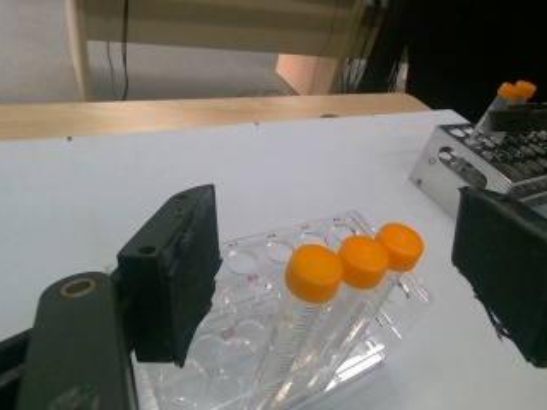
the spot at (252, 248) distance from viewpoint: 208 millimetres
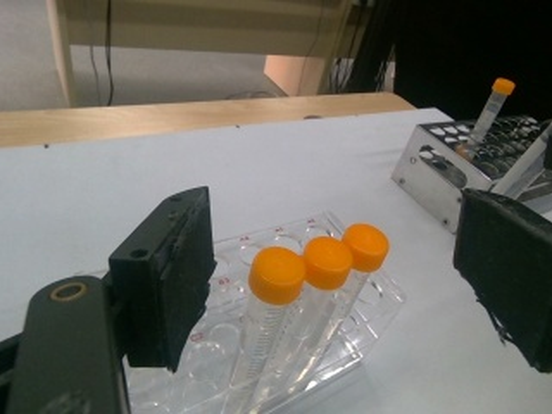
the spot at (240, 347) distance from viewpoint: 168 millimetres
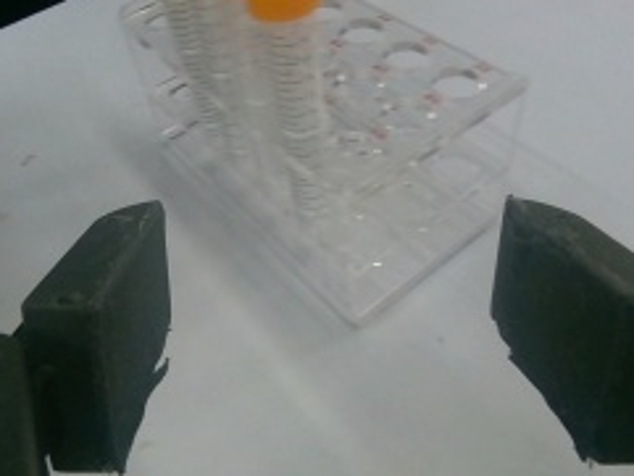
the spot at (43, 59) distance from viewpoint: 362 millimetres
